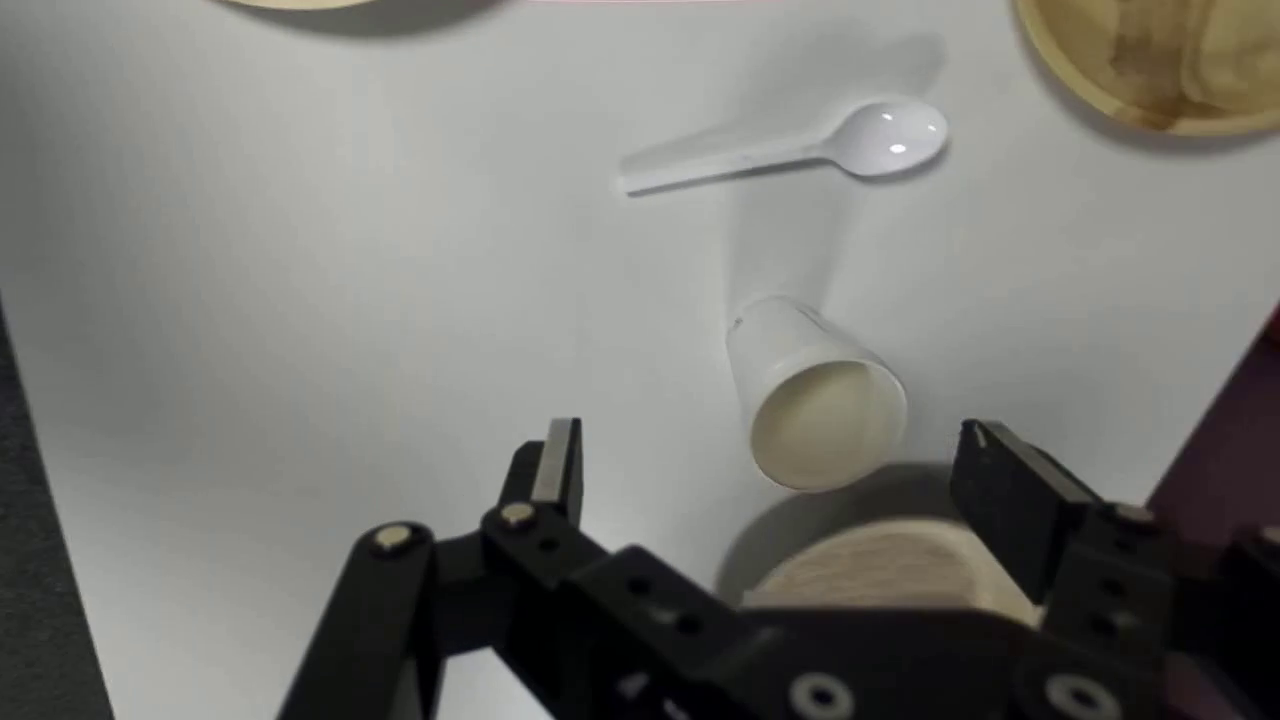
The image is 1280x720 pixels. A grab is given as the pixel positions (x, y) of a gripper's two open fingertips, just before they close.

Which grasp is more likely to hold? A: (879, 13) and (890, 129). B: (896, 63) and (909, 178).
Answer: B

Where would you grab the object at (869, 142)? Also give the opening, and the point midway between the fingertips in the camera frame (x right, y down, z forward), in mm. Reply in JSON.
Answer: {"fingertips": [[783, 130], [788, 180]], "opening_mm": 26, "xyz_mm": [82, -106, 359]}

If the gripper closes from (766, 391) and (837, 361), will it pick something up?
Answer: No

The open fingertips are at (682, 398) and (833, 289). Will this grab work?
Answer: No

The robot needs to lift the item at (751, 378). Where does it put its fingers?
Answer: [[728, 430], [878, 340]]

